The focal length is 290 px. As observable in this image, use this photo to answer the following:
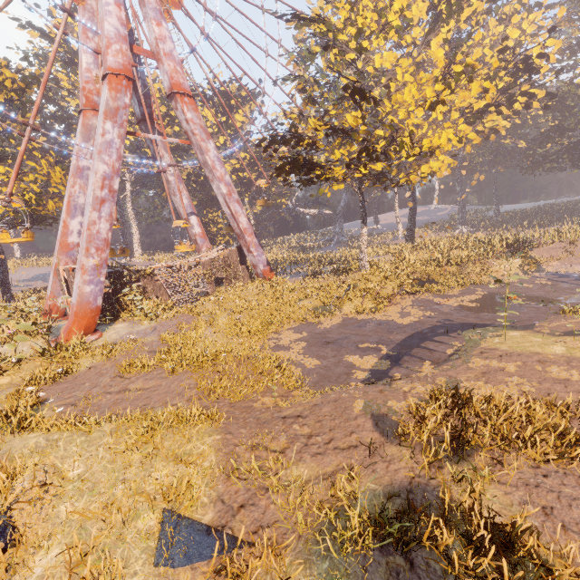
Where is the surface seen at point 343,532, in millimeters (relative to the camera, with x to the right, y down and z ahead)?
(793, 3566, 4266)

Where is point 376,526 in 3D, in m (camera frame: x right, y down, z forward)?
(1.32, 3.62, 4.43)

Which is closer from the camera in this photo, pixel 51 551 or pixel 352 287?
pixel 51 551

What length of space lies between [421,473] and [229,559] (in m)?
3.48

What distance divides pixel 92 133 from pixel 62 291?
1220 cm

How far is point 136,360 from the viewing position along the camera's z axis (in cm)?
1117

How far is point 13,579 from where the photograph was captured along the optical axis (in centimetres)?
428

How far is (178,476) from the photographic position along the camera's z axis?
5.62 meters

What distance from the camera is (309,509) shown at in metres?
4.71

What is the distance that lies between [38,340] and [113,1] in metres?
21.2

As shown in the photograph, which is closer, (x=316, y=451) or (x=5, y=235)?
(x=316, y=451)

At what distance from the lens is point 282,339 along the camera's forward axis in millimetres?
14234

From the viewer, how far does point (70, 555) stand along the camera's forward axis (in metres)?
4.18

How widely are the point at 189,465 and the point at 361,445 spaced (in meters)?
3.54

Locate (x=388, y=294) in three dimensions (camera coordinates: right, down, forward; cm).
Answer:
(656, 27, 1936)

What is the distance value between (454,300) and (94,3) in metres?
32.8

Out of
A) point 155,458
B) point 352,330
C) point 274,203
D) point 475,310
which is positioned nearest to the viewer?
point 155,458

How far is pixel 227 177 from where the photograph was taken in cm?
2370

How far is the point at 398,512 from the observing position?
449 cm

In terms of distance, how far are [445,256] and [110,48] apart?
93.3 ft

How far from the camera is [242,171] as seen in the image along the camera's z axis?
47.6 metres

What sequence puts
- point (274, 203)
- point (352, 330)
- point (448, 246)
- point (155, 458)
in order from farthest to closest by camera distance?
point (274, 203) → point (448, 246) → point (352, 330) → point (155, 458)

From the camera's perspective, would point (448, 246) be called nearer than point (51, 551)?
No
